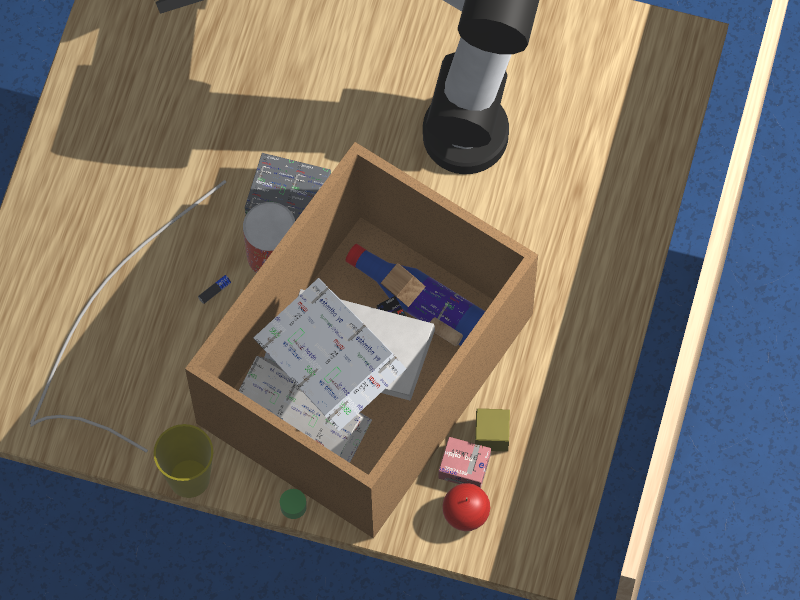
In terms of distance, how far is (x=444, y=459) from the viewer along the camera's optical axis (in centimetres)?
417.3

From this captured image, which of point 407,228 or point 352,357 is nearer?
point 352,357

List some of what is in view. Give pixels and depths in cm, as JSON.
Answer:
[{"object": "cylinder", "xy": [293, 503], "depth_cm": 416.2}, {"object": "cube", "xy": [403, 284], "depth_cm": 412.1}]

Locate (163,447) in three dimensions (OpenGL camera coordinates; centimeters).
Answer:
(-32.3, -20.1, -413.1)

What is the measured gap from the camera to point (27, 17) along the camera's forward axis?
5.477 meters

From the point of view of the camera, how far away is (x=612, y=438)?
166.10 inches

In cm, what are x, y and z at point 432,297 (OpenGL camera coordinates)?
(4.5, 0.4, -423.1)

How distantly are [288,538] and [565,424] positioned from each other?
1.003 meters

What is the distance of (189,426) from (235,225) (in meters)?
0.366

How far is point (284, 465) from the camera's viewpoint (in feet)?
13.554

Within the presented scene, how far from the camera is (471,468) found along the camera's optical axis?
4168 millimetres

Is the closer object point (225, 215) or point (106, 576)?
point (225, 215)

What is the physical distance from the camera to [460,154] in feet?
14.249

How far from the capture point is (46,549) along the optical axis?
5105 millimetres

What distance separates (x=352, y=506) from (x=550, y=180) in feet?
1.960

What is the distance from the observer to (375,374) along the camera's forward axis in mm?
3973

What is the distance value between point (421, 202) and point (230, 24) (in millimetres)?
502

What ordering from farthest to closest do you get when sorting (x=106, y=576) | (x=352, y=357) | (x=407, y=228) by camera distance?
(x=106, y=576) > (x=407, y=228) > (x=352, y=357)
